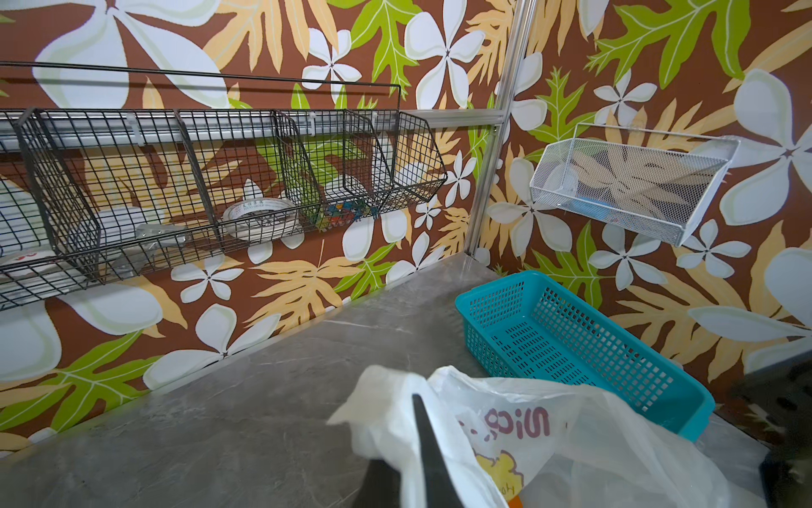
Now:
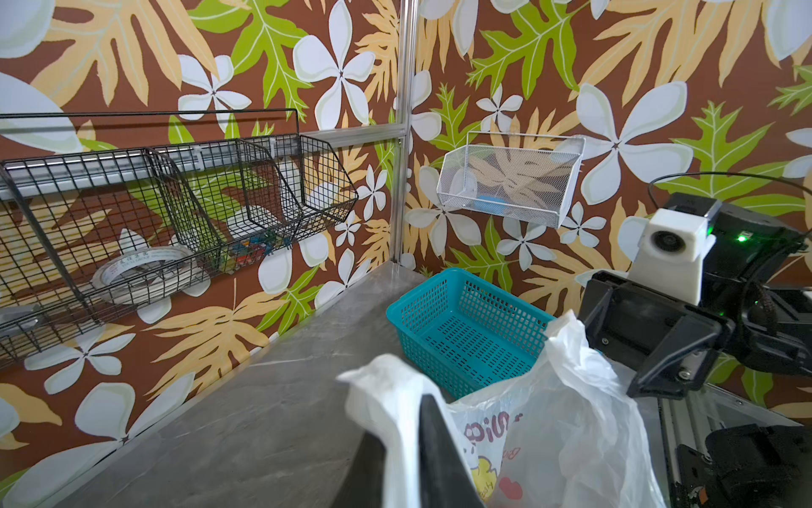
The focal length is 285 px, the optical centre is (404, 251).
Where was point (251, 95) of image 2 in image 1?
[362, 69]
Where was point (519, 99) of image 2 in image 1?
[652, 88]
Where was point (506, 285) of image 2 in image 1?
[594, 302]
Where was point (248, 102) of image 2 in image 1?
[358, 76]
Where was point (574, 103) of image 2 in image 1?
[733, 95]
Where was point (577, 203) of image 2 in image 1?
[711, 221]
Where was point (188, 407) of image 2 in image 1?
[272, 342]
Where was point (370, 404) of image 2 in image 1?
moved
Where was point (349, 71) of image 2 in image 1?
[455, 51]
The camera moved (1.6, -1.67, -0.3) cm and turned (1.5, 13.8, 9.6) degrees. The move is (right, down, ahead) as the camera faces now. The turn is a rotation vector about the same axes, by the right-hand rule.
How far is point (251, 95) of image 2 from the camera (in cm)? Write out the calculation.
Same point in image 1: (362, 69)
Lens distortion: small, but non-square pixels can throw off triangulation
Depth by eye ≈ 45.6 cm
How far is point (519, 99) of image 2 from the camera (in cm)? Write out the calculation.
Same point in image 1: (652, 88)
Lens distortion: small, but non-square pixels can throw off triangulation
Depth by eye ≈ 62.3 cm
